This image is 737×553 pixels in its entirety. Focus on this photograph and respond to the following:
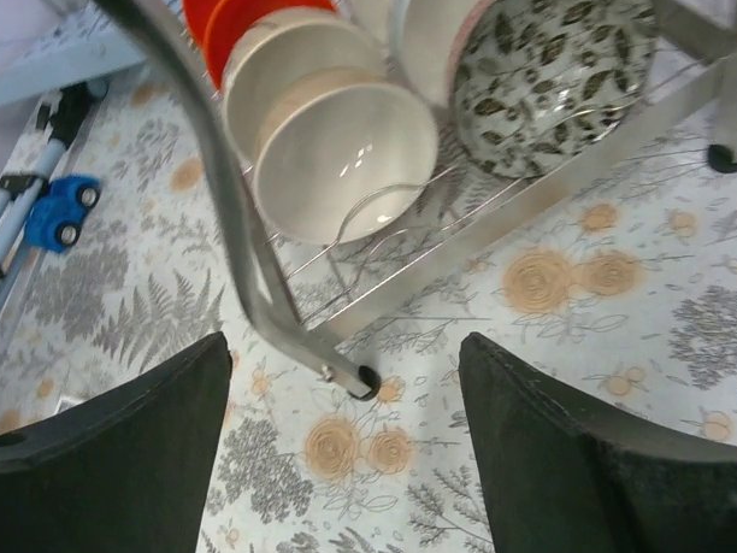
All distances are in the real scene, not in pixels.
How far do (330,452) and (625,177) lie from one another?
0.260 meters

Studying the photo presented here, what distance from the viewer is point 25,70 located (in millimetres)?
581

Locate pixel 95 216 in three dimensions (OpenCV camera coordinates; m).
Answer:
(-0.303, -0.067, 0.563)

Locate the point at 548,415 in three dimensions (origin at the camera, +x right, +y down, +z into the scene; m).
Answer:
(0.030, 0.023, 0.088)

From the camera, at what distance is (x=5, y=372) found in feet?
1.707

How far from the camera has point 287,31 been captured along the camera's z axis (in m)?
0.301

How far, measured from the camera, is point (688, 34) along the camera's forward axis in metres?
0.289

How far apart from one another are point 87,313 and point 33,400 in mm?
96

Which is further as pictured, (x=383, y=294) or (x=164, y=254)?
(x=164, y=254)

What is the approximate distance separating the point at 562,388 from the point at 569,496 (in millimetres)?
27

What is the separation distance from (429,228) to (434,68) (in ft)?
0.389

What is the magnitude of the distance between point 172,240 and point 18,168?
1.212ft

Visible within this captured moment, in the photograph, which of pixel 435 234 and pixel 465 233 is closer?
pixel 465 233

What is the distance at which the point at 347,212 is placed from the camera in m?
0.347

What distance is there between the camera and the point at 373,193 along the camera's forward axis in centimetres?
34.8

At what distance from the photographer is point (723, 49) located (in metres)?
0.268

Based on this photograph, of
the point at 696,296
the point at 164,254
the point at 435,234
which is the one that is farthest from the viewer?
the point at 164,254

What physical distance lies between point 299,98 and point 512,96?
0.134 m

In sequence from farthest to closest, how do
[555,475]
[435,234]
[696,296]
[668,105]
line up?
[435,234], [696,296], [668,105], [555,475]

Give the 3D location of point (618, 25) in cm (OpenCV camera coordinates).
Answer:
(13.8, -13.9, 29.3)

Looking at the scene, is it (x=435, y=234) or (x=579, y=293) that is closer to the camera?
(x=579, y=293)

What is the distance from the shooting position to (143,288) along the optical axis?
0.482 m

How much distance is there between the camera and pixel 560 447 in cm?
8.1
